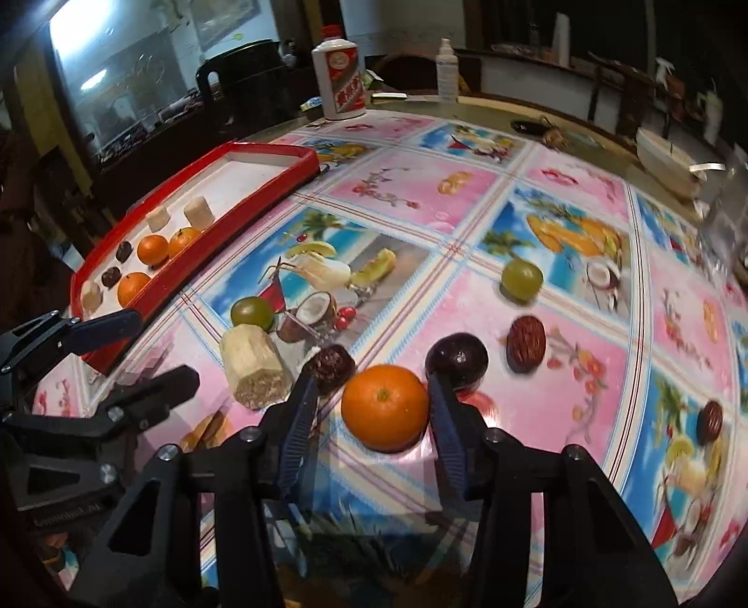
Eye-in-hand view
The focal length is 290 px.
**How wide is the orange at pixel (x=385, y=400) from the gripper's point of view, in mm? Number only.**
35

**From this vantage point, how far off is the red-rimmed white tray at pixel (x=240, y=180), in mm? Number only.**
303

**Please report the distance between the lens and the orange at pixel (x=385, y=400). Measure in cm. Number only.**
10.5

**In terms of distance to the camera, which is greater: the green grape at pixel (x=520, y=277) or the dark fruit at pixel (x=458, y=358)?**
green grape

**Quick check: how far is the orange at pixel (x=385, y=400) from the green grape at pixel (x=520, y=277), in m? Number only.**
0.105

